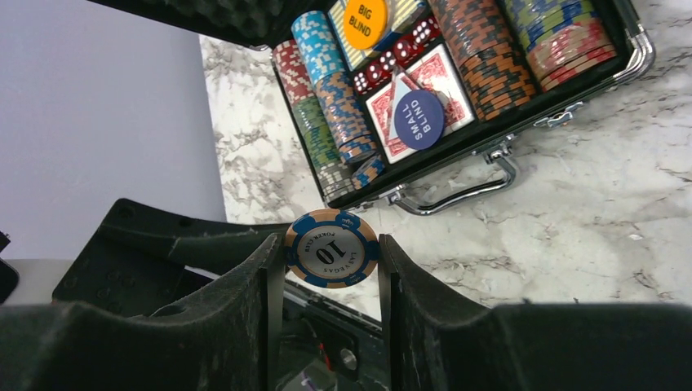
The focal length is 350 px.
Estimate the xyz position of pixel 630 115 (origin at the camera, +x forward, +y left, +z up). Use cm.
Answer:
(21.6, -17.5, 5.1)

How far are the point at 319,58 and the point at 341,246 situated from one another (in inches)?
9.79

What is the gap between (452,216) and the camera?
0.32 m

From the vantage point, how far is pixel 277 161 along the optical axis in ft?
1.67

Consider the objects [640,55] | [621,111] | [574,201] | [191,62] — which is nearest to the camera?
[640,55]

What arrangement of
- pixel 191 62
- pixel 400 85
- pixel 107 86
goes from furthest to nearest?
pixel 191 62
pixel 107 86
pixel 400 85

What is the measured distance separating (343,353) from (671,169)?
0.41 meters

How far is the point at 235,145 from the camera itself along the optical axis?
593mm

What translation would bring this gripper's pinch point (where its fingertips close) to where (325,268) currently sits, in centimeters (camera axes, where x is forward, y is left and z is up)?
(0.2, 0.4, -1.1)

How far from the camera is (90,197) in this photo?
1.834 feet

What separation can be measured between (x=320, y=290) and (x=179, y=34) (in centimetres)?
51.3

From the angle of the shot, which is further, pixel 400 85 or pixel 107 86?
pixel 107 86

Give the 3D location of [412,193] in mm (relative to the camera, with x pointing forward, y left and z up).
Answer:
(348, -63, 4)

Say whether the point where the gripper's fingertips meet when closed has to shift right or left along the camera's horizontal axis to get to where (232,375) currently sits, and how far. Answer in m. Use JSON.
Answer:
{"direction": "left", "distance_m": 0.017}

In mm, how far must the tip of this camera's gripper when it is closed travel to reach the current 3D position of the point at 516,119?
157

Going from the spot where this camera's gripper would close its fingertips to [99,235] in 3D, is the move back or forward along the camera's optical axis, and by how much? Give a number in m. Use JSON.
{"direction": "forward", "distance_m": 0.038}

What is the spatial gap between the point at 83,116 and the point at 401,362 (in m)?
0.65

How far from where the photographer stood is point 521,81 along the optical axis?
0.22 meters

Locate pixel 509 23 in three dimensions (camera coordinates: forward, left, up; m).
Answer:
(0.229, -0.106, 0.114)

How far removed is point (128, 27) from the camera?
1.881 feet

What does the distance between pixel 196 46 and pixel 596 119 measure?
25.65 inches

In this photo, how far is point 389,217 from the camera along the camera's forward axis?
14.85 inches

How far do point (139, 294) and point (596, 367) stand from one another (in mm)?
208

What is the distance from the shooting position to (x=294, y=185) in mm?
491

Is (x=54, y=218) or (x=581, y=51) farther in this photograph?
(x=54, y=218)

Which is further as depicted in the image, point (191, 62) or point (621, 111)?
point (191, 62)

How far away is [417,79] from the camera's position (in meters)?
0.29
